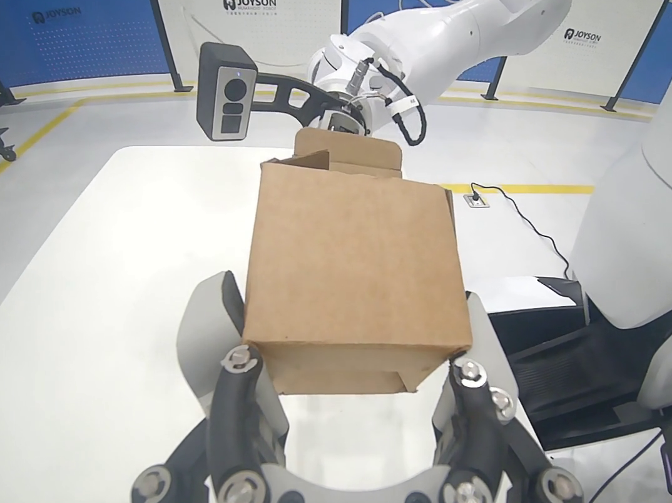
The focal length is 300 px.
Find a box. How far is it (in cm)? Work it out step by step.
Location: (354, 303)
Endpoints: (250, 260), (459, 262)
Apparent span = √((459 − 250)² + (262 − 260)²) = 209 px
Actual span ≈ 7.2 cm
Distance from the camera = focal length × actual span / apparent span = 300 × 7.2 / 209 = 10.3 cm
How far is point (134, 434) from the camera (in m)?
0.261
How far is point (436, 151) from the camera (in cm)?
209.4
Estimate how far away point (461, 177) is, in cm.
188.8
